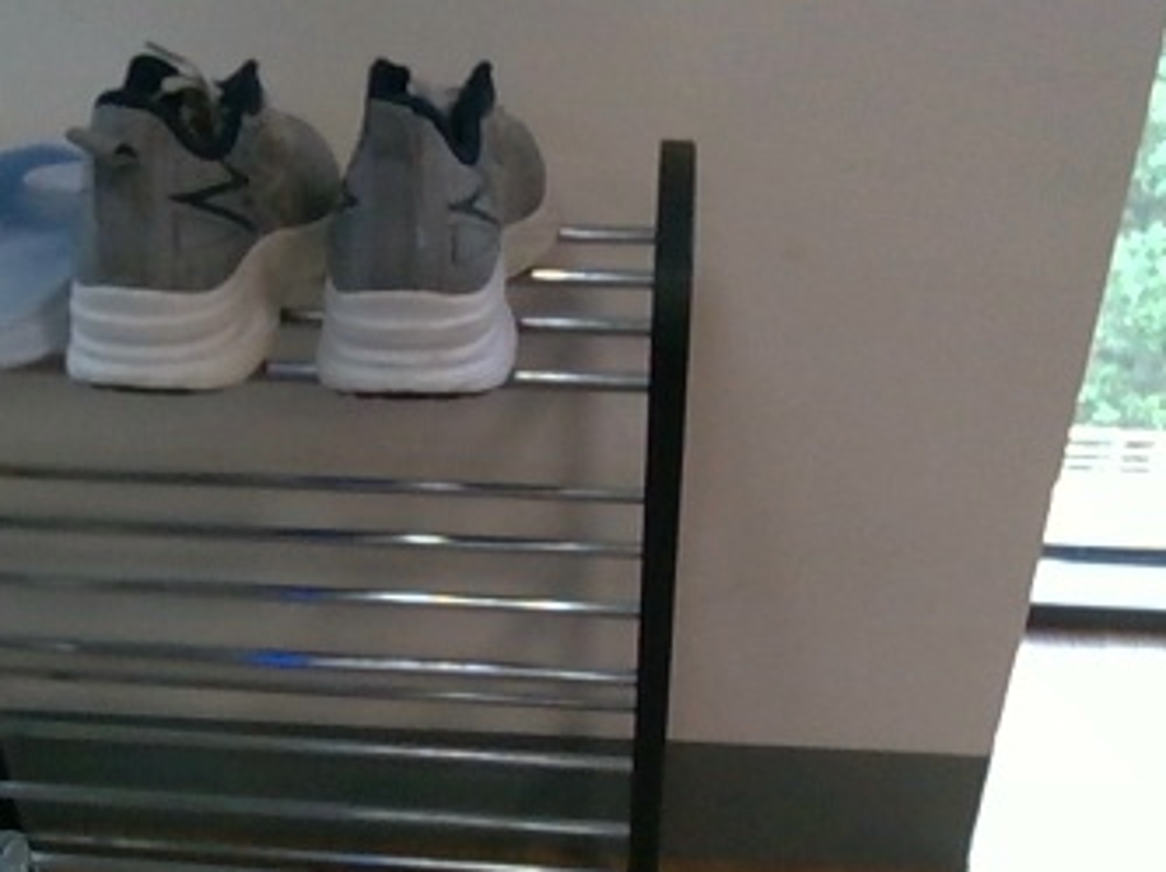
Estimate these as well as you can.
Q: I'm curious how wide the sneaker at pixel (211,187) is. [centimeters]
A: About 9.7 centimeters.
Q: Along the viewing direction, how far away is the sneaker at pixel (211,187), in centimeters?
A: About 58.3 centimeters.
